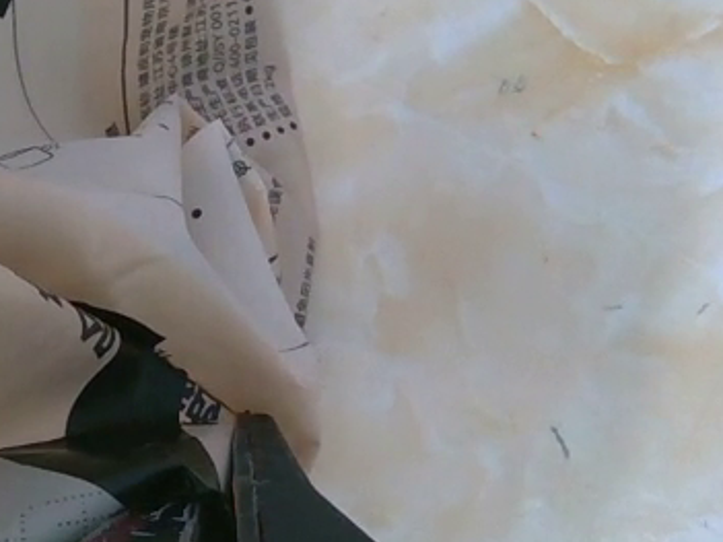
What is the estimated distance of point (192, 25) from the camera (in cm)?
20.9

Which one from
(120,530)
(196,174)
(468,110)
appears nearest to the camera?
(120,530)

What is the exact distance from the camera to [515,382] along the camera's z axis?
206mm

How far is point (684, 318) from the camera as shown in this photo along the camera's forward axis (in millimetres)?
208

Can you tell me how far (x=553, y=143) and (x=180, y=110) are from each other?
0.286 ft

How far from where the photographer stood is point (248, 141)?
21.3cm

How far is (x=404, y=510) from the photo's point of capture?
0.201m

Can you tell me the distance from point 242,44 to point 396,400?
0.304 feet

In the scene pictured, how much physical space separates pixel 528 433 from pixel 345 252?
0.058m

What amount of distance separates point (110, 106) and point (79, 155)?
0.019 m

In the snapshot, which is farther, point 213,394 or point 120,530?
point 213,394

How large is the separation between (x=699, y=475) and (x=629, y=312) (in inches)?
1.52

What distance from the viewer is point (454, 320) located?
208 millimetres

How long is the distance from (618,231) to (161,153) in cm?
10.5

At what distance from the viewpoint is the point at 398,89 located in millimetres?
217

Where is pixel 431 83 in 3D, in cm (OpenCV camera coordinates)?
(1.6, -4.4, 21.8)

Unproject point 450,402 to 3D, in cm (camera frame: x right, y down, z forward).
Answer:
(1.9, 3.0, 20.5)

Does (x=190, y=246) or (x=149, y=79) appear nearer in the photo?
(x=190, y=246)

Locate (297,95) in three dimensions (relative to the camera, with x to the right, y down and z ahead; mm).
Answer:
(-16, -42, 217)

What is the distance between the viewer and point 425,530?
7.88 inches

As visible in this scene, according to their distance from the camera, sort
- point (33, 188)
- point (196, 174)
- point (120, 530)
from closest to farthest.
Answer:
point (120, 530), point (33, 188), point (196, 174)

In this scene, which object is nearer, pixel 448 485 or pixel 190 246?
pixel 190 246

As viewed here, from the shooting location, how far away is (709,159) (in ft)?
0.703
